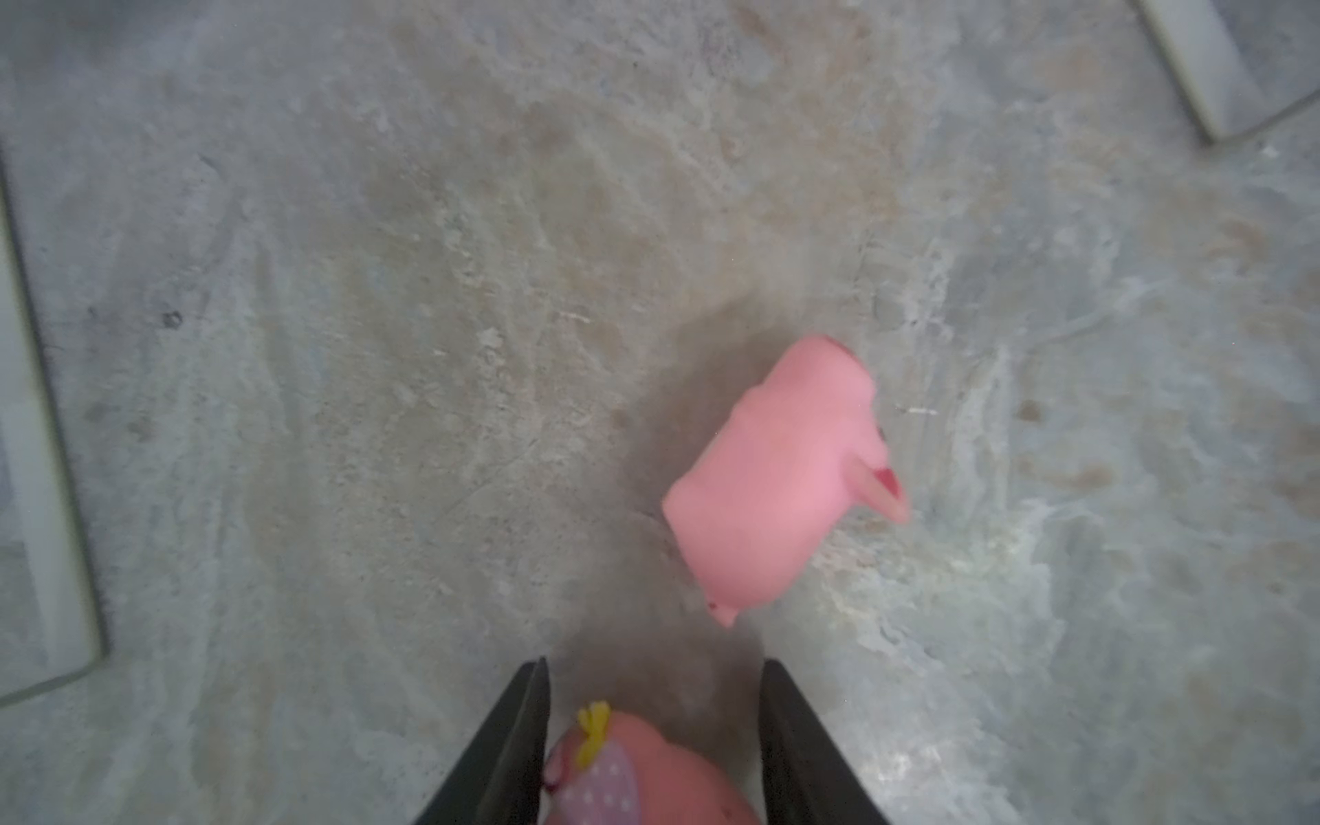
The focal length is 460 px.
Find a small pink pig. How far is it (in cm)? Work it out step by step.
Location: (795, 459)
Edge pixels: (676, 536), (873, 419)
Span in the image = √((873 − 676)² + (536 − 419)²) = 229 px
Physical span ≈ 3.8 cm
Depth = focal length × physical span / span in the image = 460 × 3.8 / 229 = 7.6 cm
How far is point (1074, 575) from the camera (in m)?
0.095
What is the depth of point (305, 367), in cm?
11.2
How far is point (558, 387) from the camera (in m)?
0.106
